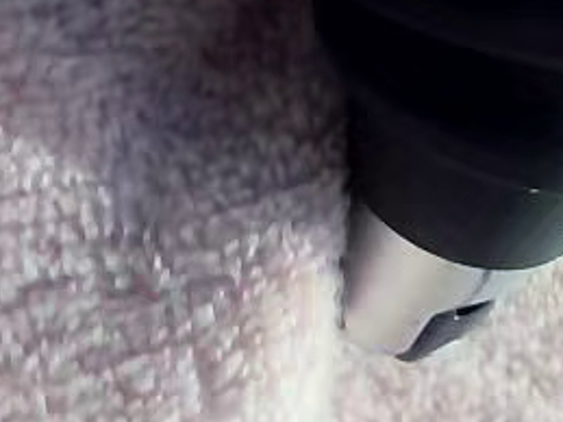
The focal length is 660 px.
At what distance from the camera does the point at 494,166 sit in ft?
0.218

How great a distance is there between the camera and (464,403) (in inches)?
4.39

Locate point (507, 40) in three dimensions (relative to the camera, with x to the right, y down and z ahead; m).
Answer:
(0.019, -0.014, 0.058)

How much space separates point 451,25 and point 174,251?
35 mm

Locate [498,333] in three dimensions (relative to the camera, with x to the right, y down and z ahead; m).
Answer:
(0.034, 0.019, 0.114)

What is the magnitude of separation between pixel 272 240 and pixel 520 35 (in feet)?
0.104

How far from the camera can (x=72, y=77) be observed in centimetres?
7.4

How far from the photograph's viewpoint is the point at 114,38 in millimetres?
76

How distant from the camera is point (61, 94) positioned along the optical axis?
0.074 metres

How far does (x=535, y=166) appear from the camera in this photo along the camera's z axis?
66mm

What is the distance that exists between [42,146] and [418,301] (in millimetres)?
48

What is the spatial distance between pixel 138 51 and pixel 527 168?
43mm

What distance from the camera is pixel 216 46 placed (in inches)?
3.04

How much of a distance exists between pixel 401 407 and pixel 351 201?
4.5 centimetres

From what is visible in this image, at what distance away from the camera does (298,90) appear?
7.7 centimetres

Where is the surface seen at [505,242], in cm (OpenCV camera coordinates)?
(2.2, 0.3, 7.2)

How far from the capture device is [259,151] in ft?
0.244
